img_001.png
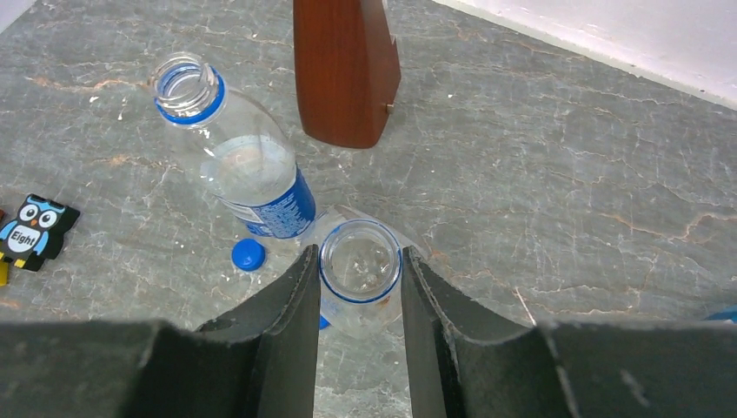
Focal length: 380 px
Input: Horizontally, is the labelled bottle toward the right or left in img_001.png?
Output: Left.
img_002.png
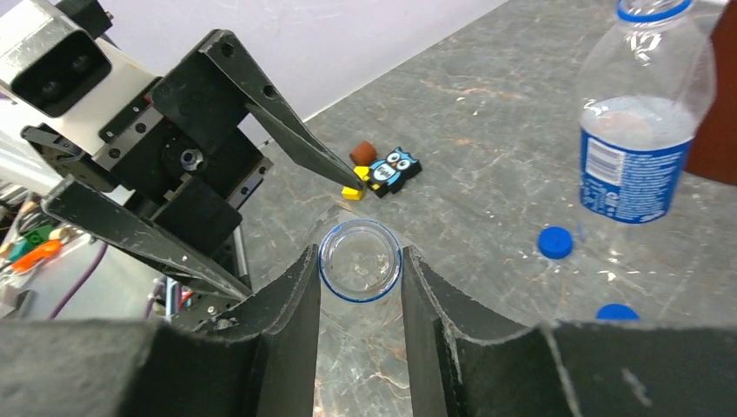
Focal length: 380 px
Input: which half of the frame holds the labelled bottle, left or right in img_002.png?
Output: Right.
